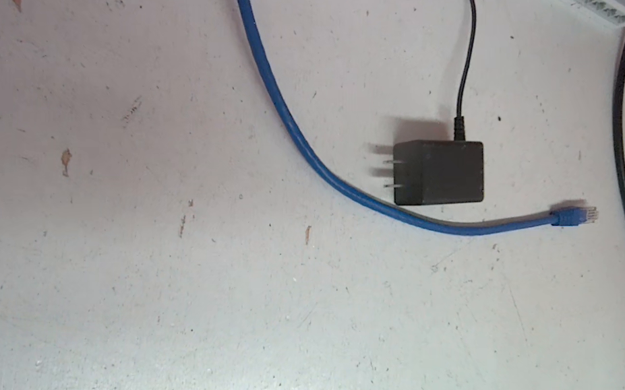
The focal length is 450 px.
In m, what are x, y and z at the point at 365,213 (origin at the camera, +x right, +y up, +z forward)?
(0.031, -0.011, 0.269)

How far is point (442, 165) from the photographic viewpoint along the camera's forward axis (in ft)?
0.862

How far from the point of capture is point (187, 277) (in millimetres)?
218

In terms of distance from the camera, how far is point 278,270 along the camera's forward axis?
0.241m

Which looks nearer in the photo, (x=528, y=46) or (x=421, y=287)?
(x=421, y=287)

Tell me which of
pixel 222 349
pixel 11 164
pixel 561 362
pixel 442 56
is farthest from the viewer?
pixel 561 362

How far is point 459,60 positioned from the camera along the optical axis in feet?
1.005

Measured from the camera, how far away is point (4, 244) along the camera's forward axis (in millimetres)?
182

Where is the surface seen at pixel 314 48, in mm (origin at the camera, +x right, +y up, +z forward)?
(1, 74, 254)

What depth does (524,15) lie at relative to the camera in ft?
1.103

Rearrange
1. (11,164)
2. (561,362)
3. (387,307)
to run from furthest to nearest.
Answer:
(561,362)
(387,307)
(11,164)

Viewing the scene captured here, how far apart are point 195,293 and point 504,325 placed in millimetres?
225

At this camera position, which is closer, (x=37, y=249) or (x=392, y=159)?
(x=37, y=249)

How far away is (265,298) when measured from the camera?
237 millimetres

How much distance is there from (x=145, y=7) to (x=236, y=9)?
4.4 cm

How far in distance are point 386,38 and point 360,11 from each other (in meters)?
0.022

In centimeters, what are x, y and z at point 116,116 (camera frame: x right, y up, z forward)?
(-8.9, 3.3, 20.5)

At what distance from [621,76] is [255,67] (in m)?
0.317

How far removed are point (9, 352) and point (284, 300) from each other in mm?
127

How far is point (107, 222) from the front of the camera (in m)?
0.202

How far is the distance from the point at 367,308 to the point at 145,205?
13.8 centimetres

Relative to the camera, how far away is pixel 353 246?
0.264 meters
